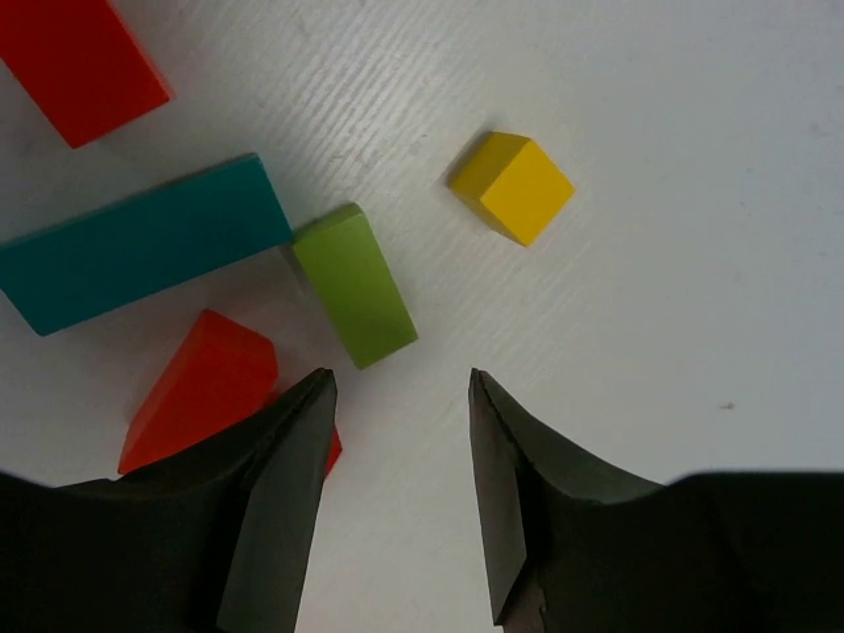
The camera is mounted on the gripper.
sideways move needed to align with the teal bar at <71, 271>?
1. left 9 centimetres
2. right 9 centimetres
1
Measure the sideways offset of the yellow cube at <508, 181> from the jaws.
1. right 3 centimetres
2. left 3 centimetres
1
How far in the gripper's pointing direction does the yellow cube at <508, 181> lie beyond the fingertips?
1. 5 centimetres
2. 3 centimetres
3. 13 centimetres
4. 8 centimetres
1
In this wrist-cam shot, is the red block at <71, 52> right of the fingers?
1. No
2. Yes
1
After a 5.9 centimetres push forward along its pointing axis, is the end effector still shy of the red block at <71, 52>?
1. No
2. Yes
1
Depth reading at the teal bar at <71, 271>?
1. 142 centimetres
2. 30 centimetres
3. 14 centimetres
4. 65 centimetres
3
